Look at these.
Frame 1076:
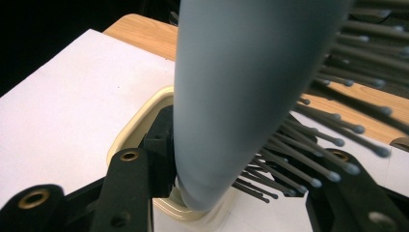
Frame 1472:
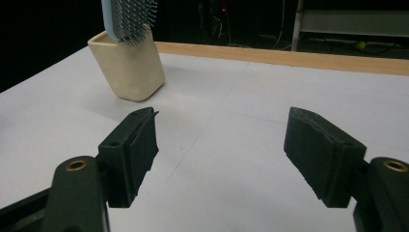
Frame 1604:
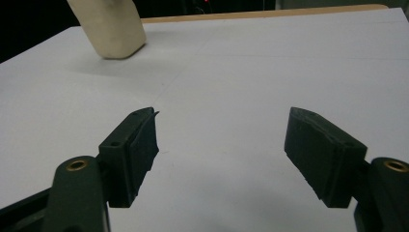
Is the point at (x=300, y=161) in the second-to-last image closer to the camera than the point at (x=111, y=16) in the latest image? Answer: Yes
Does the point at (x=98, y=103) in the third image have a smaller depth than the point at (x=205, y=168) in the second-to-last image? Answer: No
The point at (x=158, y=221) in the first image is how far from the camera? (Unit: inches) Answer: Approx. 8.4 inches
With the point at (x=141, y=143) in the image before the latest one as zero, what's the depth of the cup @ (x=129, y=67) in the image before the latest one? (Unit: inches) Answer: Approx. 9.2 inches
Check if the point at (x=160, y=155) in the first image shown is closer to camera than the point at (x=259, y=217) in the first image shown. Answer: Yes
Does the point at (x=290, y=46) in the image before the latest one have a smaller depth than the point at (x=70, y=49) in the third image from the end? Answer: No
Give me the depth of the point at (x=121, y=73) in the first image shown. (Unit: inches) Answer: Approx. 13.3 inches
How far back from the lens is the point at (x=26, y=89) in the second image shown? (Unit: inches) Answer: Approx. 18.8 inches
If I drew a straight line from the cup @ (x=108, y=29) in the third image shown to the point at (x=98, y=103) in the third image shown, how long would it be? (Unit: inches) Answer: Approx. 5.2 inches
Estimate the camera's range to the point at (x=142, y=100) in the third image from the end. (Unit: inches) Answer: Approx. 11.9 inches
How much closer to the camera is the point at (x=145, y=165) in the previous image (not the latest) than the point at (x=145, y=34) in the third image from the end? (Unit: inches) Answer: 13.1 inches
